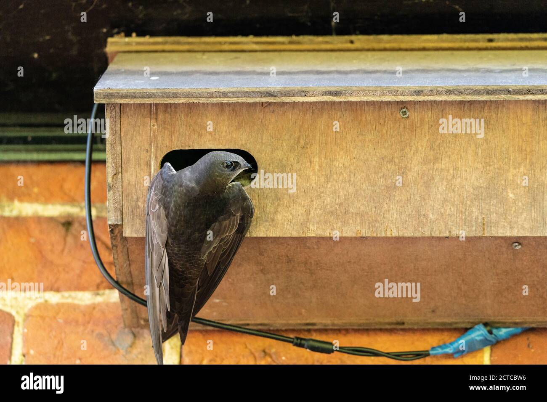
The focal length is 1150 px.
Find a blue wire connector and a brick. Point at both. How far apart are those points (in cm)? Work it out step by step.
Blue wire connector: at (475, 340), depth ~ 84.1 cm
Brick: at (299, 355), depth ~ 86.6 cm
Difference in the image plane ~ 12.9 cm
Depth difference = 86.6 - 84.1 = 2.5 cm
Distance = sqrt(difference in the image plane**2 + depth difference**2) = sqrt(12.9**2 + 2.5**2) = 13.1 cm
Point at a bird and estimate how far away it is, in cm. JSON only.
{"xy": [192, 239], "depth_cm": 75.8}
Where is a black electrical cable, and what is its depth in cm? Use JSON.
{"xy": [216, 325], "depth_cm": 81.9}
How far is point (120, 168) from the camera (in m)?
0.74
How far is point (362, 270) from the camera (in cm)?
80.2
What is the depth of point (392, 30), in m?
0.84
